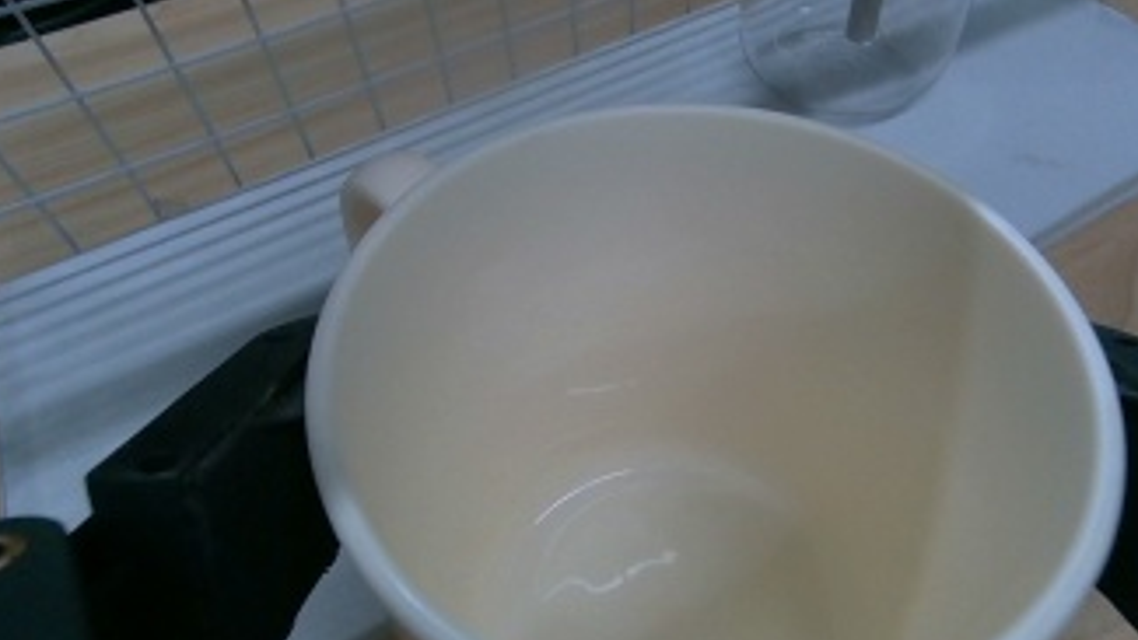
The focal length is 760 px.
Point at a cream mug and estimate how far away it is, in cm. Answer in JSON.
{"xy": [709, 424], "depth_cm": 13.6}
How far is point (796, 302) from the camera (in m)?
0.113
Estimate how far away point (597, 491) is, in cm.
13.8
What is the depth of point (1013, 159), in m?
0.241
